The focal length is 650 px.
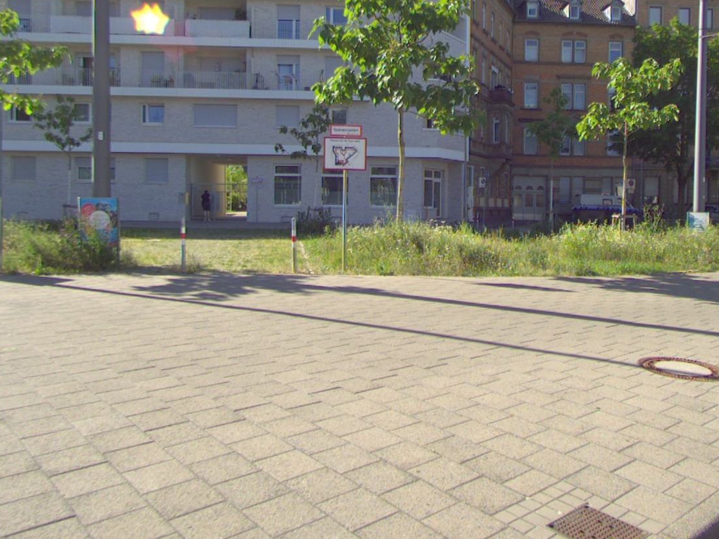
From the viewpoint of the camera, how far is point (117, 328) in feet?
22.4

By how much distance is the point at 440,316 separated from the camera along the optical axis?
7709mm

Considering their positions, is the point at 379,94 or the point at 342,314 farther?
the point at 379,94

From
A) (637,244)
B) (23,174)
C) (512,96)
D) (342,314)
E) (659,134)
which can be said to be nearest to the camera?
(342,314)

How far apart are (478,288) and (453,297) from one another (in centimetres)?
100

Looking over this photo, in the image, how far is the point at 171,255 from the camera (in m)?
14.4

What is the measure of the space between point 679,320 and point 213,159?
3917 cm

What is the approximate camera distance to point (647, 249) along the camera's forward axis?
14868mm

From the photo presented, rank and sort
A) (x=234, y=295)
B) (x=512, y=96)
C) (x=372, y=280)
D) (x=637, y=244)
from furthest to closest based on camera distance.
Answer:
(x=512, y=96)
(x=637, y=244)
(x=372, y=280)
(x=234, y=295)

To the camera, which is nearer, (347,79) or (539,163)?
(347,79)

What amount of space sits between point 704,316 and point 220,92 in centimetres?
3197

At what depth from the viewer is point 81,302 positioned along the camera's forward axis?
834 cm

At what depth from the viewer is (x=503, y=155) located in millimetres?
44883

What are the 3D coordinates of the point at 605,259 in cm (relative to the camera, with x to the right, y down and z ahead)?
(564, -22, 1467)

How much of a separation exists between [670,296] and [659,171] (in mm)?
47569

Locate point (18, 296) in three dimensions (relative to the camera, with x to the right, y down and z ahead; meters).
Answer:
(-4.38, 0.32, 8.75)

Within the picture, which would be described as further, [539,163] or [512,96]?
[539,163]

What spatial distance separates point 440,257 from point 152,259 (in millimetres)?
5776

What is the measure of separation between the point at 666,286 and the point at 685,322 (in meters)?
3.29

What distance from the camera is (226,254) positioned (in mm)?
14744

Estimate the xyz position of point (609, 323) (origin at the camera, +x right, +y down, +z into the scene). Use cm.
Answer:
(292, 60, 749)

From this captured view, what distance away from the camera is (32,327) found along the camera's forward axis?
685cm

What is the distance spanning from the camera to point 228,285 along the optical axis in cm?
982
